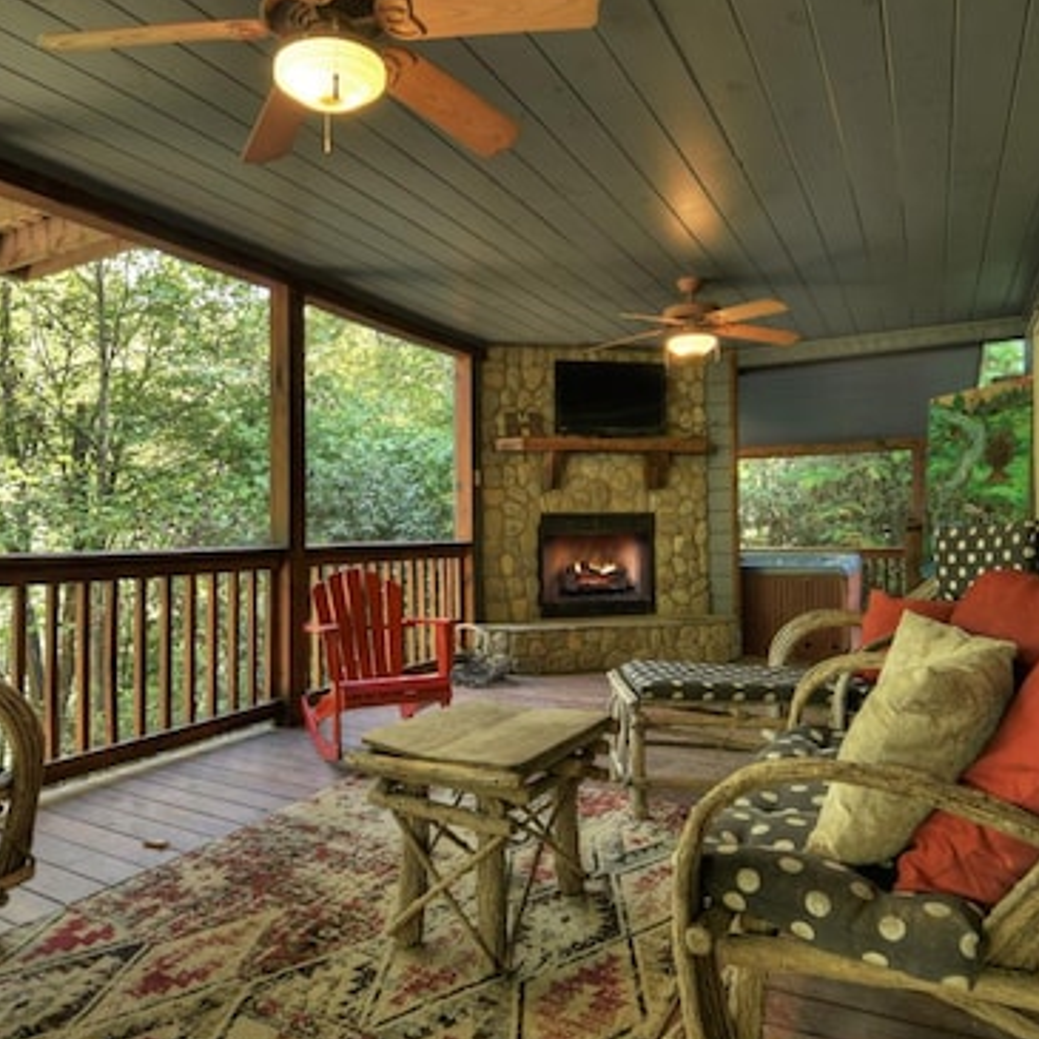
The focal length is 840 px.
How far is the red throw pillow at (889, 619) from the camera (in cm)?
278.1
